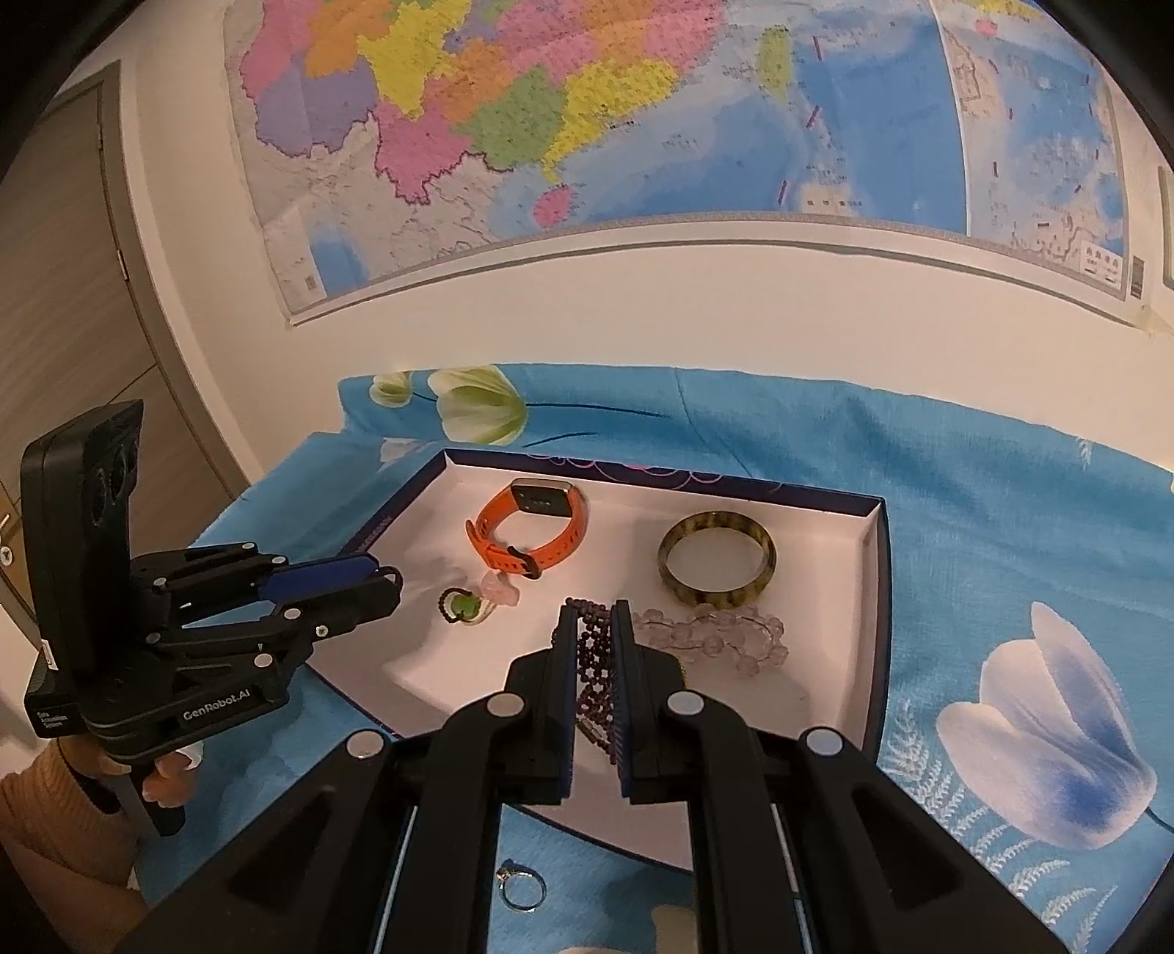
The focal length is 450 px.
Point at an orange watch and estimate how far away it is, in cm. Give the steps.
Position in the image: (552, 498)
Edge pixels: (485, 562), (578, 489)
Size in the image = sqrt((578 - 485)**2 + (562 - 489)**2) = 118 px
Real size ~ 6.8 cm
Depth = focal length * real size / size in the image = 450 * 6.8 / 118 = 25.9 cm
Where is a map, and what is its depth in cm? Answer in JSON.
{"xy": [446, 150], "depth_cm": 26.8}
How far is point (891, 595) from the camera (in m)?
0.156
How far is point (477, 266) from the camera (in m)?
0.338
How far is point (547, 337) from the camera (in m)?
0.358
